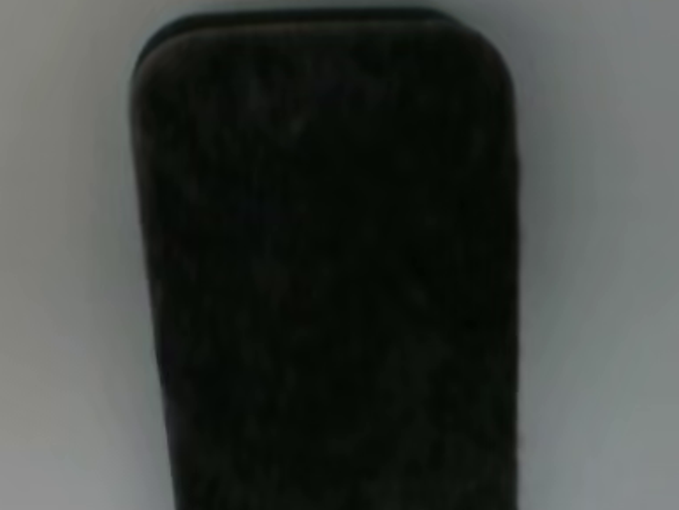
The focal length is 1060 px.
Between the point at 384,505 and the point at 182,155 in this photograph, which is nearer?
the point at 182,155

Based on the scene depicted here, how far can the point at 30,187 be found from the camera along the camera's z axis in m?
0.158

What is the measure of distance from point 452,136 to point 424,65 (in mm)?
11

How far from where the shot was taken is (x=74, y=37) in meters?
0.153

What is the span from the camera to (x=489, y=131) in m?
0.151

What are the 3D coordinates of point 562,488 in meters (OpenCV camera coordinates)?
(0.039, 0.041, 0.186)

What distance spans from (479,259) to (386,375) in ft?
0.074

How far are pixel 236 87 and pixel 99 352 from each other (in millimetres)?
49

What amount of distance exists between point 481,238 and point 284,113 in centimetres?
3.4

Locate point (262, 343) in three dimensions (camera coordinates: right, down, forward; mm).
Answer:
(-11, 13, 156)

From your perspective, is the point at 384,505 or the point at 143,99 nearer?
the point at 143,99

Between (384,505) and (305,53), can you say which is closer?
(305,53)

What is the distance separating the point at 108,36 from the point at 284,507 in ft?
0.242

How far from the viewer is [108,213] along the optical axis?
160mm

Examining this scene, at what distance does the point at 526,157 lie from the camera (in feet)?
0.547

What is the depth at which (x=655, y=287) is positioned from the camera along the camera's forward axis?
0.177m

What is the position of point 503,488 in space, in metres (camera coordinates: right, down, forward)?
(0.027, 0.038, 0.170)

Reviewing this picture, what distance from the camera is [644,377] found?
0.181 meters

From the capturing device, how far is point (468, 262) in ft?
0.513

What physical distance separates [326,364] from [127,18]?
56 millimetres

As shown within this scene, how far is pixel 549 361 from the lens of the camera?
178 millimetres
